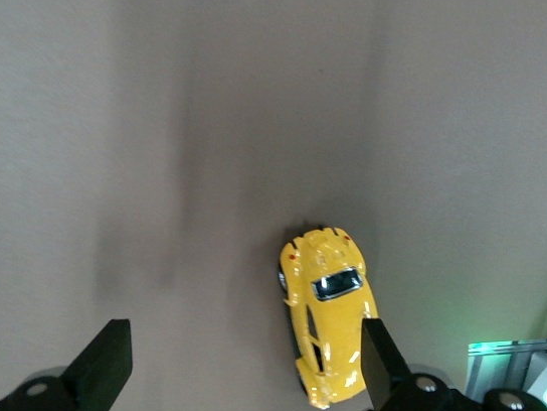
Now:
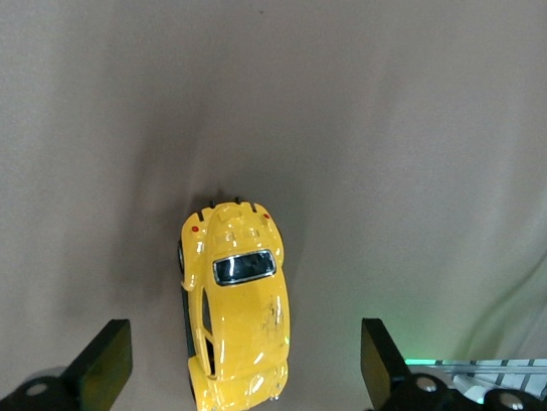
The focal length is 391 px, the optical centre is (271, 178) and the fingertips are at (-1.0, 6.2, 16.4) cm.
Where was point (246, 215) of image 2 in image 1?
[331, 239]
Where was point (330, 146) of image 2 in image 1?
[391, 168]
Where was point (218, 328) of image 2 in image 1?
[323, 335]
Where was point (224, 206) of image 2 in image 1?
[311, 233]
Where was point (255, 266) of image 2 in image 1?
[345, 282]
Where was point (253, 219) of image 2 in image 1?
[337, 242]
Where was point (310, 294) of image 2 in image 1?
[388, 296]
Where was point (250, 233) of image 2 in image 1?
[337, 254]
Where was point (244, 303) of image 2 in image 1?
[341, 313]
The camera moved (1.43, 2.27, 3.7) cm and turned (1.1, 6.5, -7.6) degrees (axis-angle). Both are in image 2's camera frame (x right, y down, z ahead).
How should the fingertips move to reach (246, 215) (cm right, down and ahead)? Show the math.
Match in image 1: (331, 239)
Lens distortion: small
Corrected for the turn = (331, 239) rotated by (-1.1, -6.5, 7.6) degrees = (277, 251)
Shift in y = 251 - 215 = 36 px
Pixels from centre = 251 - 178 = 73 px
Depth = (focal length * move down - pixels from centre * move ahead) / shift = (391 * 2.27 - 73 * 3.7) / 36 = (887.57 - 270.1) / 36 = 617.47 / 36 = 17.2 cm
Right of the camera = (x - centre x) * depth / focal length = (246 - 271) * 17.2 / 391 = -1.1 cm
Down from the camera = (y - centre y) * depth / focal length = (215 - 178) * 17.2 / 391 = 1.6 cm
Offset = (right, down, depth) - fingertips = (-1.1, 1.6, 17.2) - (-1.0, 6.2, 16.4) = (-0.1, -4.6, 0.8) cm
Between the fingers? no
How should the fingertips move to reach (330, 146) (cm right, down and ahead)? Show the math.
Match in image 1: (391, 168)
Lens distortion: small
Corrected for the turn = (391, 168) rotated by (-1.1, -6.5, 7.6) degrees = (344, 188)
Shift in y = 188 - 146 = 42 px
Pixels from centre = 188 - 178 = 10 px
Depth = (focal length * move down - pixels from centre * move ahead) / shift = (391 * 2.27 - 10 * 3.7) / 42 = (887.57 - 37) / 42 = 850.57 / 42 = 20.3 cm
Right of the camera = (x - centre x) * depth / focal length = (330 - 271) * 20.3 / 391 = 3.1 cm
Down from the camera = (y - centre y) * depth / focal length = (146 - 178) * 20.3 / 391 = -1.7 cm
Offset = (right, down, depth) - fingertips = (3.1, -1.7, 20.3) - (-1.0, 6.2, 16.4) = (4.1, -7.9, 3.9) cm
Between the fingers? no
